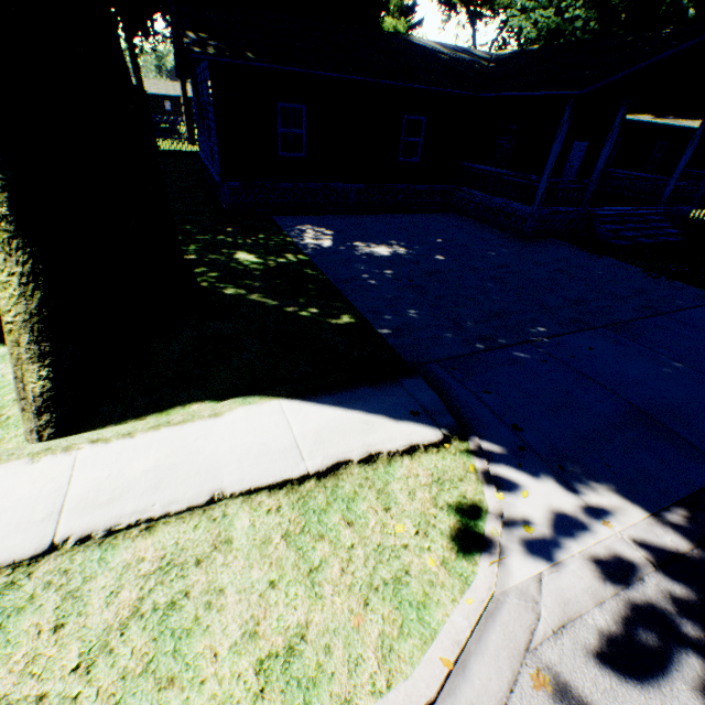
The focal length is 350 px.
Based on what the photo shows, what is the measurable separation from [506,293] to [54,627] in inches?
358

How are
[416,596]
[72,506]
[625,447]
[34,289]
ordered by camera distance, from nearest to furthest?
1. [416,596]
2. [72,506]
3. [34,289]
4. [625,447]

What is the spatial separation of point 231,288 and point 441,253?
21.2 ft

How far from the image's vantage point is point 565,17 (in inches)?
1288

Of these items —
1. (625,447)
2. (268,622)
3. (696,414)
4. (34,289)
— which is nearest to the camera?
(268,622)

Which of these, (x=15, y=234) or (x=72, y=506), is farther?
(x=15, y=234)

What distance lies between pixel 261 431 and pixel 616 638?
12.1ft

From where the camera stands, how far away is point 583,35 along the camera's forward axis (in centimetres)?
3634

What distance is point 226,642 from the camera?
8.19ft

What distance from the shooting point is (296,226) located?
40.4ft

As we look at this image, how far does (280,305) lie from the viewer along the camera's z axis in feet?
23.5

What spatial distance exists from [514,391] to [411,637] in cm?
363

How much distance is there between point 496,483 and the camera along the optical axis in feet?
12.7

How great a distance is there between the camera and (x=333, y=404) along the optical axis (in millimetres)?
4648

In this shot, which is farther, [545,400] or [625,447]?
[545,400]

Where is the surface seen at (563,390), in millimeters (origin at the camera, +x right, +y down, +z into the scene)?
(3198, 576, 5344)

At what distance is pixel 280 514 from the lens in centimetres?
332

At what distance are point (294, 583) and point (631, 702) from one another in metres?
2.51

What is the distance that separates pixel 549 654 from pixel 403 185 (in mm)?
15770

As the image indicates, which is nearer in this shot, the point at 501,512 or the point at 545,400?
the point at 501,512

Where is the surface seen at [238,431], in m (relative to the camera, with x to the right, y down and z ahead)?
(-1.34, 0.93, 4.15)

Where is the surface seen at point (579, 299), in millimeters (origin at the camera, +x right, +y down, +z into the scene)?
(5581, -1311, 8648)

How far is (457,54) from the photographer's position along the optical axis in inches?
655
